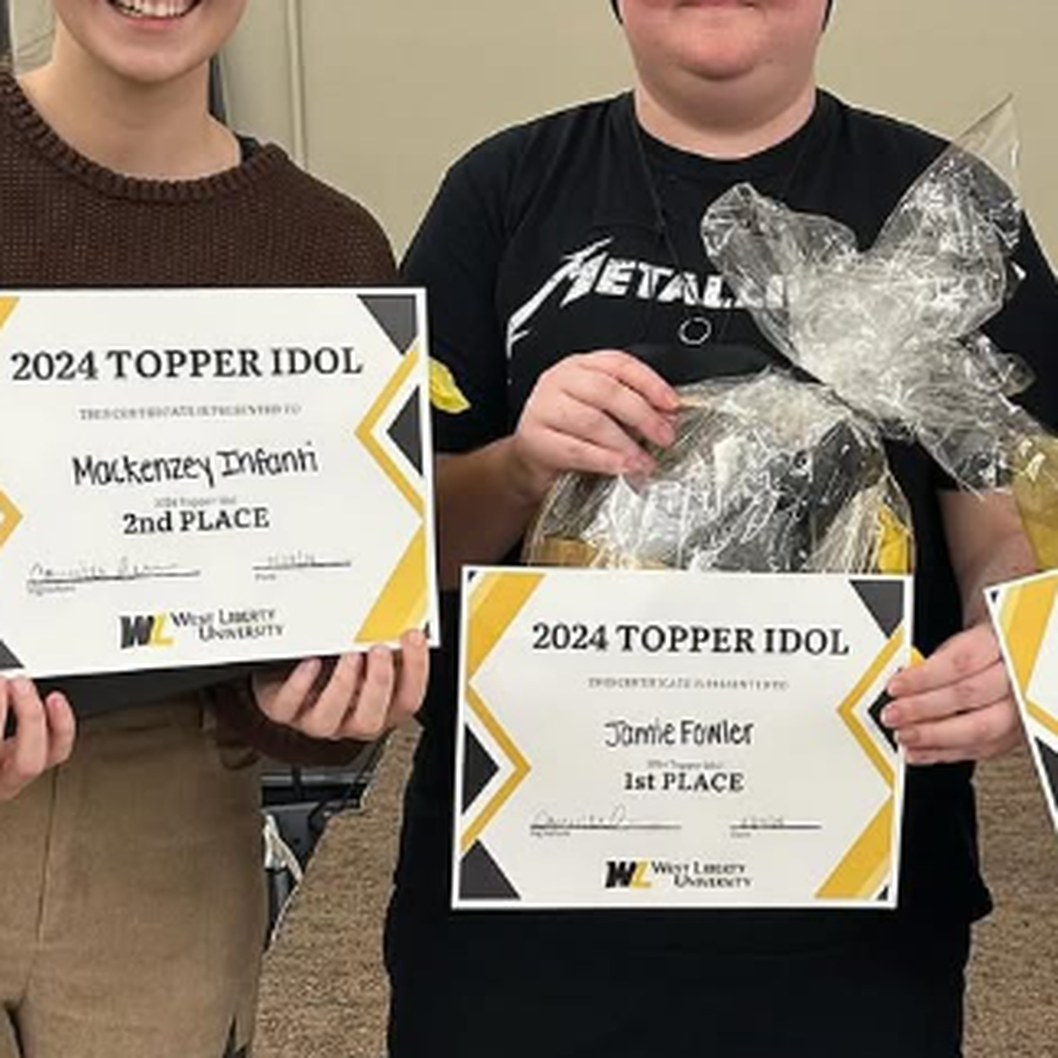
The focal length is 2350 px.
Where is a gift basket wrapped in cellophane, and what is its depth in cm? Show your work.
Pixel: (850, 394)
Opposite edges: (555, 565), (1013, 276)
Size in the image = √((1013 − 555)² + (565 − 276)²) = 542 px
Real size ≈ 35.6 cm
Depth = focal length × real size ÷ size in the image = 2350 × 35.6 ÷ 542 = 154.4 cm
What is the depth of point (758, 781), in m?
1.505
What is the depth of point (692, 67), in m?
1.604
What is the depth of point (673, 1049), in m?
1.655
